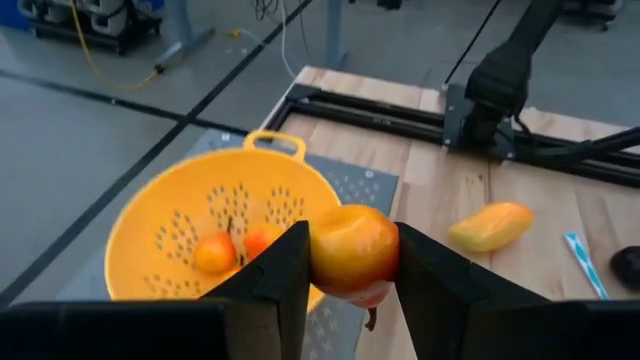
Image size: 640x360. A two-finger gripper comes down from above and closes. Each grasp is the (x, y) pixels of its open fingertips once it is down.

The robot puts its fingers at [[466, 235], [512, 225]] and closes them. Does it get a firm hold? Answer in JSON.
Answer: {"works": false, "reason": "too_narrow"}

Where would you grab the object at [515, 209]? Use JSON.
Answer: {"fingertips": [[471, 211], [509, 251]]}

